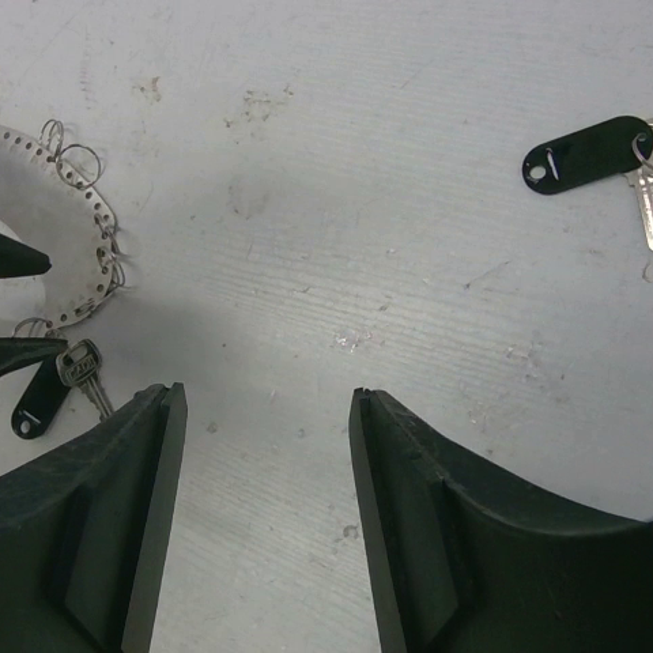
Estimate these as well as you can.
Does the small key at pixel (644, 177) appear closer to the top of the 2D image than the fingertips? Yes.
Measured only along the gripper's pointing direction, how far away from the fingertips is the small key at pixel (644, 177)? 4.3 inches.
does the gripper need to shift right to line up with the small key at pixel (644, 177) Yes.
